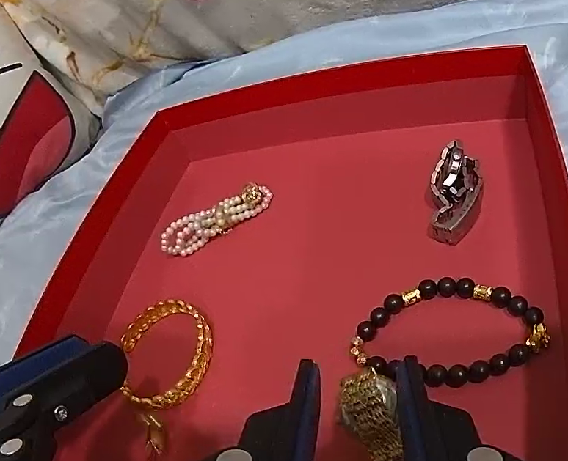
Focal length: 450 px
[INFO] closest to lens, the spot at (x=72, y=190) or the spot at (x=246, y=91): spot at (x=246, y=91)
[INFO] the spot at (x=437, y=39) depth value (centimeters): 29.4
[INFO] nearer to lens (the spot at (x=443, y=44) / the spot at (x=492, y=458)): spot at (x=492, y=458)
